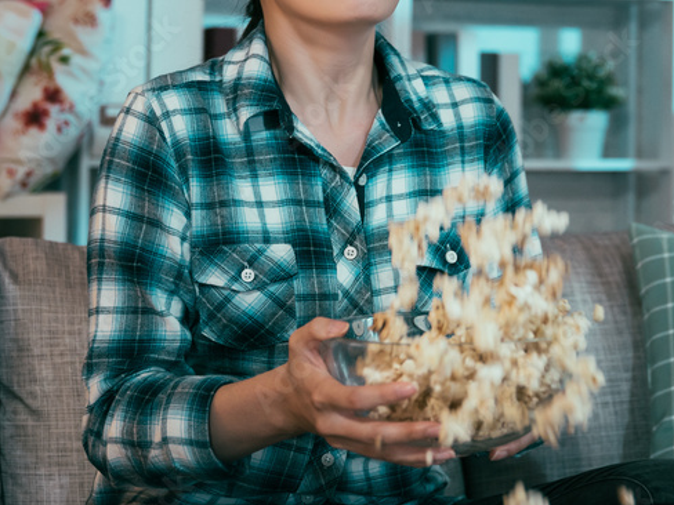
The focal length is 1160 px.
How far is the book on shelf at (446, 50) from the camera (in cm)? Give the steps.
Edge pixels: (411, 52), (481, 52)
Real size ≈ 19.1 cm
Size in pixels = 481 - 411 = 70 px
Depth = focal length · real size / size in pixels = 1160 · 19.1 / 70 = 316.5 cm
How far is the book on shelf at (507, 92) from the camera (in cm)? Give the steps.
Edge pixels: (517, 54), (517, 133)
Real size ≈ 22.3 cm
Size in pixels = 133 - 54 = 79 px
Depth = focal length · real size / size in pixels = 1160 · 22.3 / 79 = 327.4 cm
